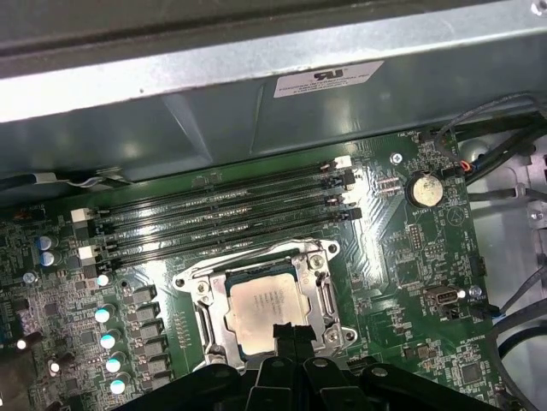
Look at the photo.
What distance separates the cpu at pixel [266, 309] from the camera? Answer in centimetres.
roughly 20.0 centimeters
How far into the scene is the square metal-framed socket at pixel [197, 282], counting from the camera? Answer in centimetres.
roughly 19.8 centimeters
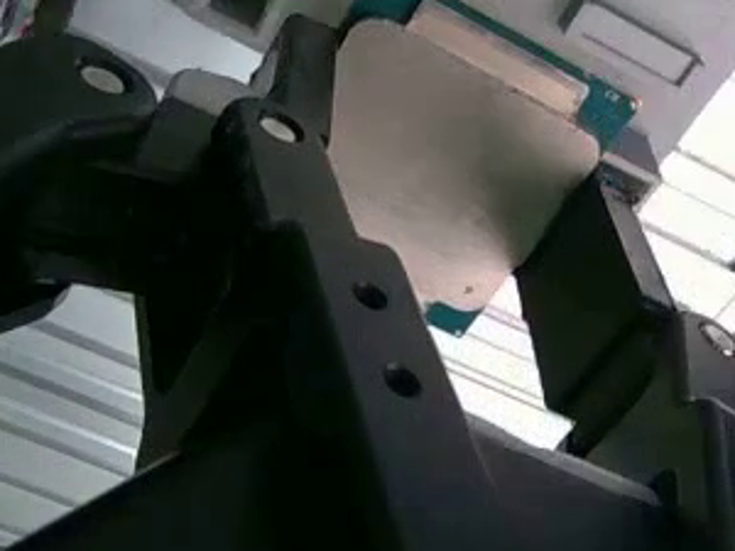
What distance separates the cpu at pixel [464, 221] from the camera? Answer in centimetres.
roughly 15.0 centimeters
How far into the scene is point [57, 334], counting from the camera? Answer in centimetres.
roughly 50.5 centimeters
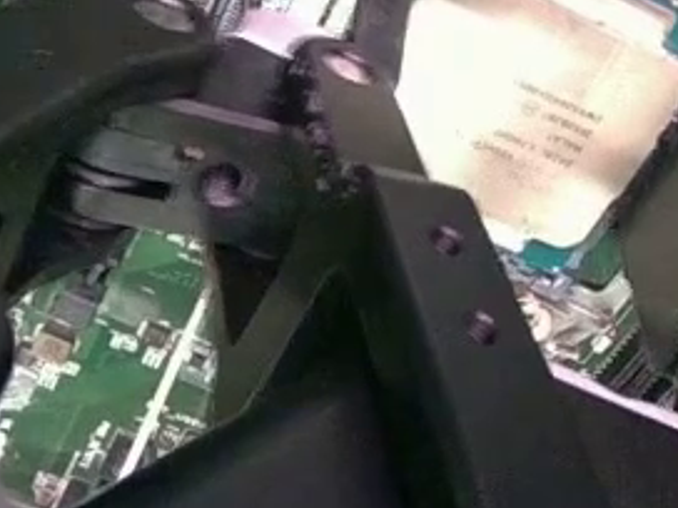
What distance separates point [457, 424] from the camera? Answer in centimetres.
roughly 6.9 centimeters
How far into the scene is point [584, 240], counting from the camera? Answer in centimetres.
roughly 16.4 centimeters
